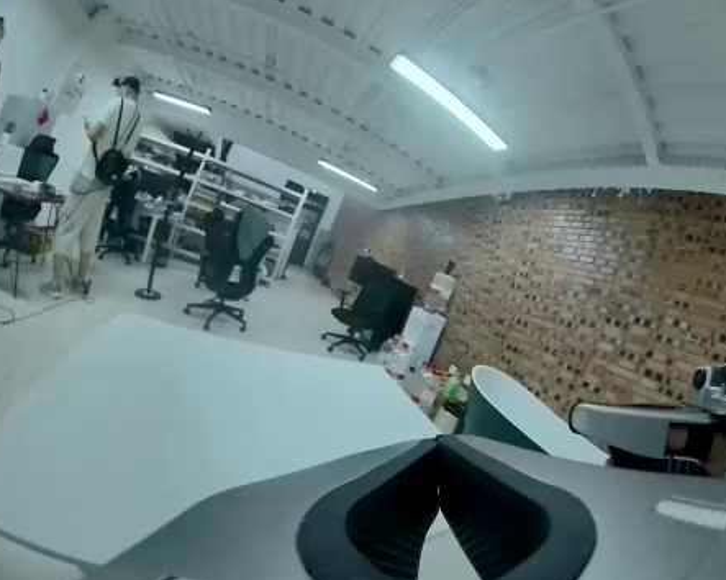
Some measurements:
depth of pixel (500,190) relative to pixel (605,218), how much more
Answer:
1.12 meters
Pixel (421,335) closer than pixel (335,310)?
Answer:
yes
Tell me if pixel (441,181) is nearer to the camera than 8.5 meters.
Answer:
yes
Check which of pixel (284,231) and pixel (620,225) is farther from the camera.
Answer:
pixel (284,231)
